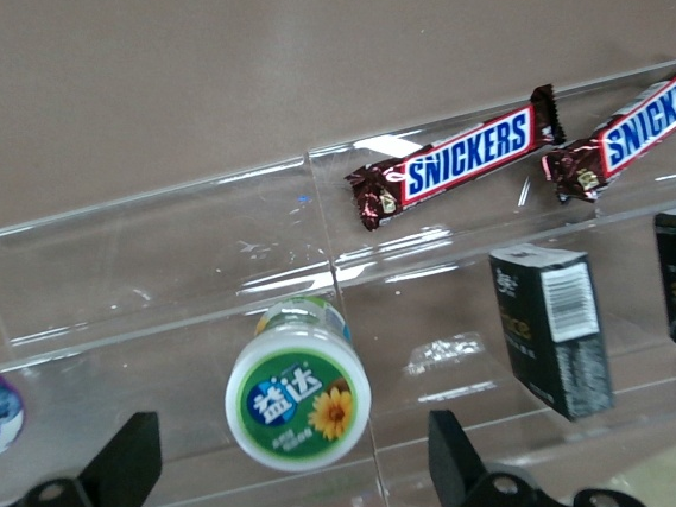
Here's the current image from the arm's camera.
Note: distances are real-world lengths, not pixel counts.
Find the distance between pixel (10, 69) and pixel (259, 80).
=> 17.7 centimeters.
Find the distance between pixel (558, 220) and pixel (290, 357).
=> 25.6 centimeters.
Find the distance between pixel (545, 312) and pixel (143, 329).
=> 27.4 centimeters.
Give the depth of pixel (259, 80) relative to the camera.
=> 32.6 centimeters.
Compute the depth of pixel (290, 357) in camera coordinates.
=> 16.8 centimeters.
What's the depth of pixel (10, 69) in this frame?
=> 31.8 centimeters.
Could you estimate how far pixel (467, 12) is from the camera?
=> 32.8 centimeters.
